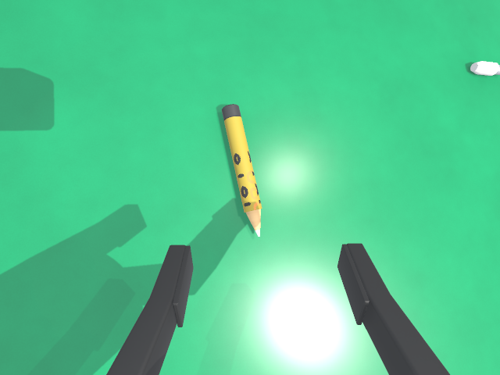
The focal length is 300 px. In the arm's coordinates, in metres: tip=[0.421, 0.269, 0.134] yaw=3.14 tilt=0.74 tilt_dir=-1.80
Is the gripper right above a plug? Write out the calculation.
Plug: at (485, 68)
Going straight down, the gripper lands at: (238, 248)
Gap right in the image ≈ 0.246 m
Gap up in the image ≈ 0.170 m
Image right, in the arm's axes = (cos(yaw), sin(yaw)) = (cos(3.14), sin(3.14)) = (-1.000, 0.002)
Image up, in the arm's axes = (-sin(yaw), cos(yaw)) = (-0.002, -1.000)
Move = gap right × image right + gap up × image up = 0.246 × (-1.000, 0.002) + 0.170 × (-0.002, -1.000) = (-0.246, -0.170) m
Target = tip + move = (0.421, 0.269) + (-0.246, -0.170) = (0.175, 0.099) m
Distance to move = √((-0.246)² + (-0.170)²) = 0.299 m
Lined up (within 0.02 m)? 0.299 ≥ 0.02, so no
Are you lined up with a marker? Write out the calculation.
Marker: at (243, 165)
Going straight down, the gripper lands at: (238, 248)
Gap right in the image ≈ 0.002 m
Gap up in the image ≈ 0.062 m
Image right, in the arm's axes = (cos(yaw), sin(yaw)) = (cos(3.14), sin(3.14)) = (-1.000, 0.002)
Image up, in the arm's axes = (-sin(yaw), cos(yaw)) = (-0.002, -1.000)
Move = gap right × image right + gap up × image up = 0.002 × (-1.000, 0.002) + 0.062 × (-0.002, -1.000) = (-0.002, -0.062) m
Target = tip + move = (0.421, 0.269) + (-0.002, -0.062) = (0.419, 0.207) m
Distance to move = √((-0.002)² + (-0.062)²) = 0.062 m
Lined up (within 0.02 m)? 0.062 ≥ 0.02, so no
